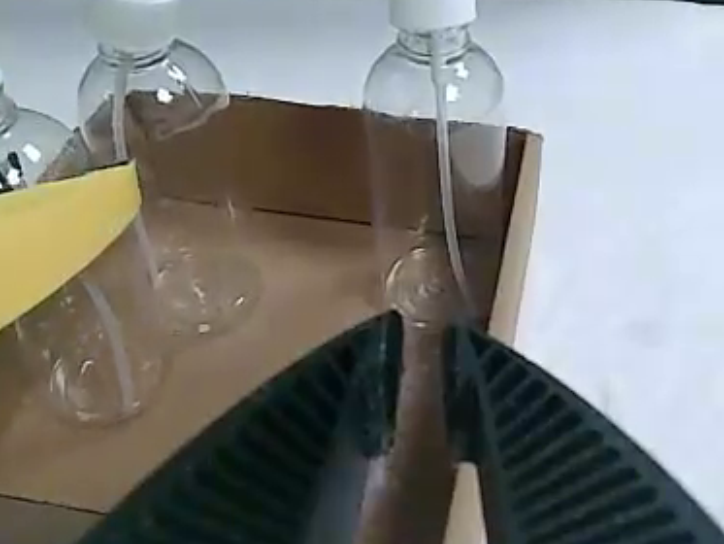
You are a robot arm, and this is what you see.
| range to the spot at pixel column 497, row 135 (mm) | 250 |
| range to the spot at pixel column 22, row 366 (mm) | 293 |
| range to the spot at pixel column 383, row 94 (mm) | 235 |
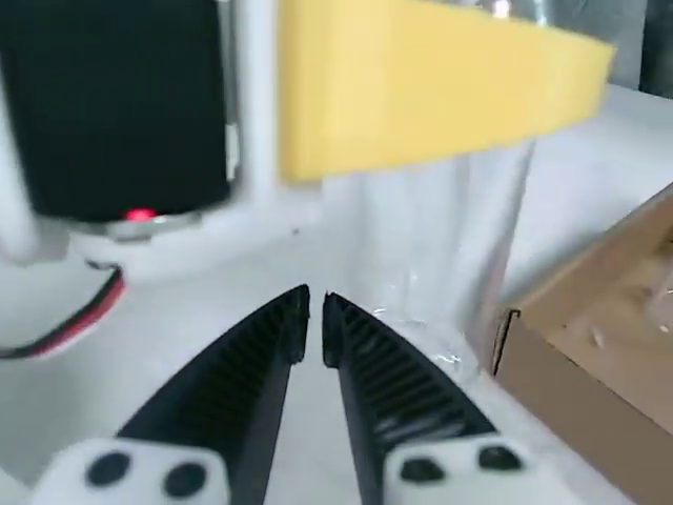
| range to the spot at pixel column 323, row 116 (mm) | 65 |
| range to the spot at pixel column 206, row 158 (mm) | 66 |
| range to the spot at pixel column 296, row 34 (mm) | 60 |
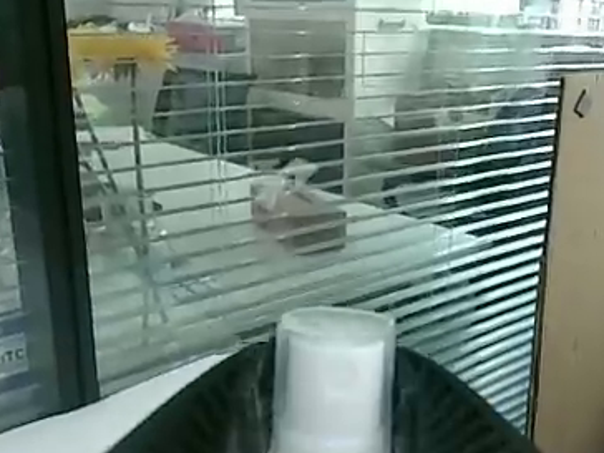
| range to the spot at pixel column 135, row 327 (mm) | 683 |
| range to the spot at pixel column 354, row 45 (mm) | 743 |
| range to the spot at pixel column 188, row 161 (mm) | 677 |
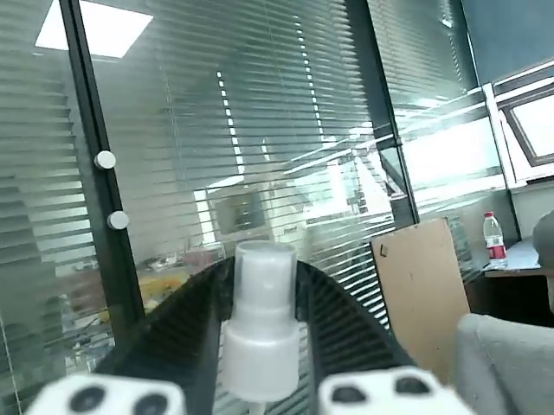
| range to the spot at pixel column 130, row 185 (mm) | 684 |
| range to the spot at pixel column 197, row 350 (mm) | 90 |
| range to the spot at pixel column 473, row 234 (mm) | 1340 |
